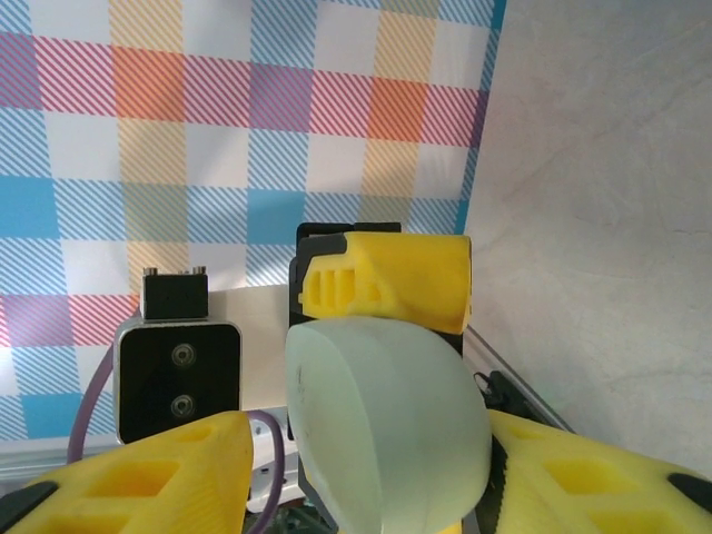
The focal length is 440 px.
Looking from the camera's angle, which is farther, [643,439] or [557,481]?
[643,439]

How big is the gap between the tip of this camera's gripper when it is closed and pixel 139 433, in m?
0.091

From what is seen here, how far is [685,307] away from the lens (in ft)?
1.126

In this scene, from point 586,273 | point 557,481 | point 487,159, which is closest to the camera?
point 557,481

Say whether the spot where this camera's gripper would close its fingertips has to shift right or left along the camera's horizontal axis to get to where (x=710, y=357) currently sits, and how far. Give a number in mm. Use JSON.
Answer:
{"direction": "right", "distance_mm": 268}

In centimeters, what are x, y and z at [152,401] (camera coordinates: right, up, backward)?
(-6.7, -4.5, -14.6)

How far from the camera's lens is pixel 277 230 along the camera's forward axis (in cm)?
68.4

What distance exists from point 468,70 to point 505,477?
70.3cm

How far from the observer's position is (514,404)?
533mm

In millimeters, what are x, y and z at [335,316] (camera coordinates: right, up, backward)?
(-4, -13, -123)

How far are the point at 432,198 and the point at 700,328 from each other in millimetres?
446

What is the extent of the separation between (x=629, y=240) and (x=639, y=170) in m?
0.063

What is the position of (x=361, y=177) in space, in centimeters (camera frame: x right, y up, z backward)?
(1.6, 14.3, -68.6)

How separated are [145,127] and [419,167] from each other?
1.339ft

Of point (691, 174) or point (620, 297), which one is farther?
point (620, 297)

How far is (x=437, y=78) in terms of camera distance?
661 mm

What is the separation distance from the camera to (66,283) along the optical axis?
0.641m

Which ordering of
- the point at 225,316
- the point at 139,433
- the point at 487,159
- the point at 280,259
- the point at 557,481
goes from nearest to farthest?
1. the point at 557,481
2. the point at 139,433
3. the point at 225,316
4. the point at 487,159
5. the point at 280,259

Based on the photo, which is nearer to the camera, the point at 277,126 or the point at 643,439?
the point at 643,439

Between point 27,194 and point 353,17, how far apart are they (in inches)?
20.07

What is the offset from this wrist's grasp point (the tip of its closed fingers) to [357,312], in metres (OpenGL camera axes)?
(0.000, 0.024, -0.018)

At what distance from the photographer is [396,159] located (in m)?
0.689

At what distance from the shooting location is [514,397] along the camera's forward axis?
53.8cm

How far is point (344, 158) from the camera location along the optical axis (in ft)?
2.197

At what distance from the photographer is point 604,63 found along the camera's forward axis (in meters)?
0.424

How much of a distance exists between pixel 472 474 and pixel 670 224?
1.255ft

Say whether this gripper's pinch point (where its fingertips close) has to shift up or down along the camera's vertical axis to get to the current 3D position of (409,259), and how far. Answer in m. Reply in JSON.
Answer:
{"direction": "up", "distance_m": 0.037}
